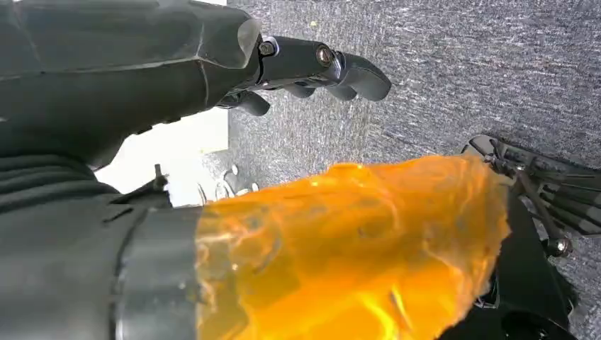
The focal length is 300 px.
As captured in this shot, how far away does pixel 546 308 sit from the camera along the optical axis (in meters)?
0.240

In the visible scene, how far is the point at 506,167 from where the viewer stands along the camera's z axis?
25.53 inches

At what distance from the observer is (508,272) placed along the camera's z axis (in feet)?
0.897

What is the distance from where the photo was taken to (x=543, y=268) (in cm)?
28.9

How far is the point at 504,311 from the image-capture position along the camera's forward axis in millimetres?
223

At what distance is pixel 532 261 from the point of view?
0.970 ft
